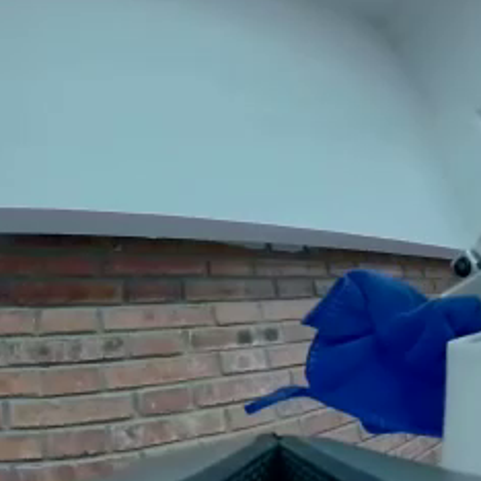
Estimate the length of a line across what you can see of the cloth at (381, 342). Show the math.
Real size ≈ 9.1 cm
Endpoints: (361, 424), (398, 278)
Size in the image = sqrt((398 - 361)^2 + (424 - 278)^2) = 151 px
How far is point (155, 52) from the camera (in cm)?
72.0
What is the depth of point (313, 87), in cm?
101.9
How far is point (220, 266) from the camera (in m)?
0.763
